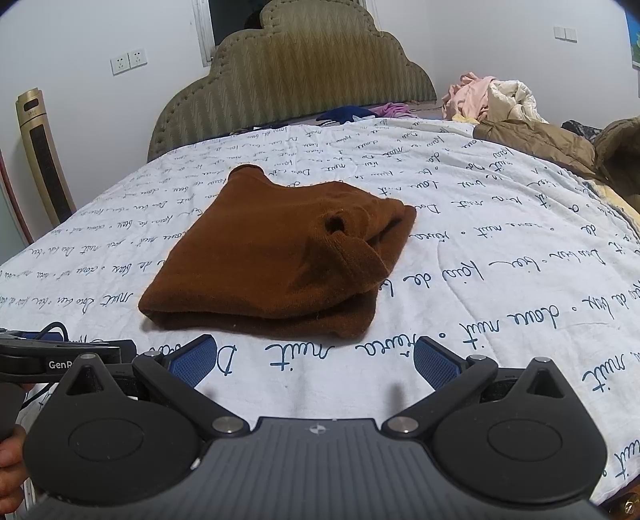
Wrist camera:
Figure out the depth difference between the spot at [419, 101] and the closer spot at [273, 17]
approximately 79.8 centimeters
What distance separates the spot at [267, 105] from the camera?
approximately 135.9 centimeters
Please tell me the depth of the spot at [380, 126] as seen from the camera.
approximately 74.6 centimeters
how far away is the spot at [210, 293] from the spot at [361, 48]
approximately 191.3 centimeters
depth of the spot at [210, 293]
approximately 20.4 centimeters
